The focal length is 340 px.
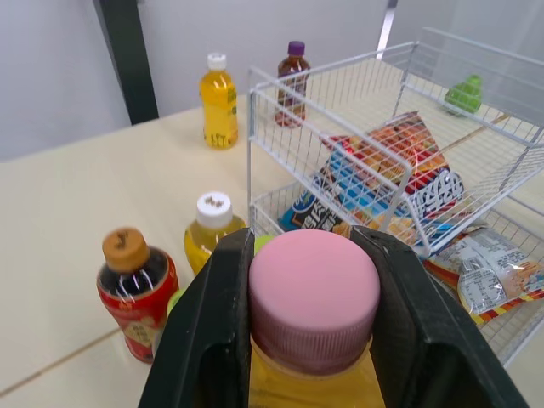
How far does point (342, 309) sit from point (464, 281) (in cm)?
37.5

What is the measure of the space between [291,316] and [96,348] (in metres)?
0.350

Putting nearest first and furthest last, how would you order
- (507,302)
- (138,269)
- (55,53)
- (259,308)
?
1. (259,308)
2. (138,269)
3. (507,302)
4. (55,53)

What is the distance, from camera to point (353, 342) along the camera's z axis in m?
0.070

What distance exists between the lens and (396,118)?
419 millimetres

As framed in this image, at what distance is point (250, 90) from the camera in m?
0.299

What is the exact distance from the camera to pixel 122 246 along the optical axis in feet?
0.803

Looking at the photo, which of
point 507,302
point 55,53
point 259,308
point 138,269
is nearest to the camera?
point 259,308

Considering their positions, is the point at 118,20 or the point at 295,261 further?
the point at 118,20

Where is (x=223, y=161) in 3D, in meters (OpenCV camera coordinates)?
(-0.085, -0.073, 0.572)

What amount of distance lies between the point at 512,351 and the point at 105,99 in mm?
834

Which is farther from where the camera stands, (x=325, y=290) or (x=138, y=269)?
(x=138, y=269)

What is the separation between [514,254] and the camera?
1.282ft

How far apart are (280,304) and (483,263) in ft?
1.317

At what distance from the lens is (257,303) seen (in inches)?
2.83

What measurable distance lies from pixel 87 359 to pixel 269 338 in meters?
0.341

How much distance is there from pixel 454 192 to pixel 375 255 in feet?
1.081

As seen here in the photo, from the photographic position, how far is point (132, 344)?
0.300 meters

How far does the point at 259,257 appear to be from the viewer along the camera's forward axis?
0.263 ft

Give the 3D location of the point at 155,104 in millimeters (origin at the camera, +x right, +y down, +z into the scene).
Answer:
(-280, -237, 791)

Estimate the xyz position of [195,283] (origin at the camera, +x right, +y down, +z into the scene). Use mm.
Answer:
(-17, 17, 70)

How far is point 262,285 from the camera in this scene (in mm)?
74

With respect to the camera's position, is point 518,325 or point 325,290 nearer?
point 325,290
